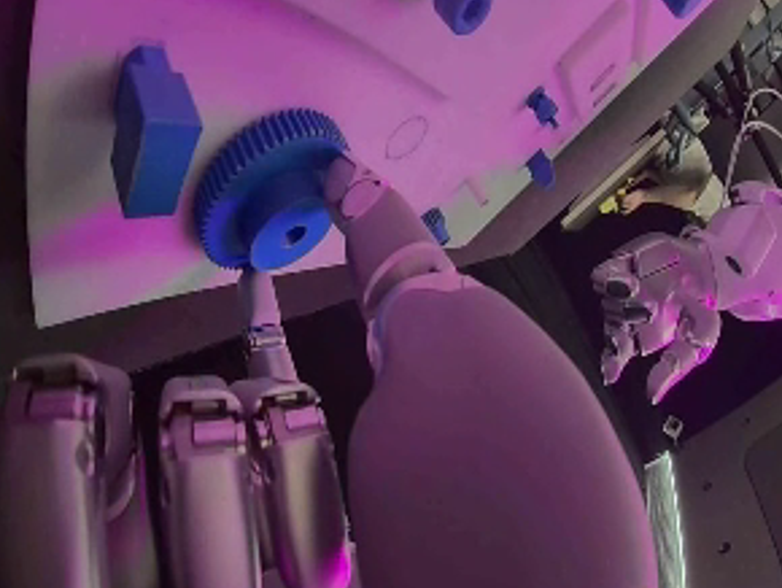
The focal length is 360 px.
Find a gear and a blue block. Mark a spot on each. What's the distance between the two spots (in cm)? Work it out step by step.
Gear: at (271, 187), depth ≈ 11.4 cm
Blue block: at (152, 130), depth ≈ 5.5 cm
Gap in the image plane ≈ 1.3 cm
Depth gap = 11.4 - 5.5 = 5.9 cm
Total distance = √(gap in the image plane² + depth gap²) = √(1.3² + 5.9²) = 6.0 cm
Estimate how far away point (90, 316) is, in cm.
12.3
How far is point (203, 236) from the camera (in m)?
0.116
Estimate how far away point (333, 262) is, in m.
0.228
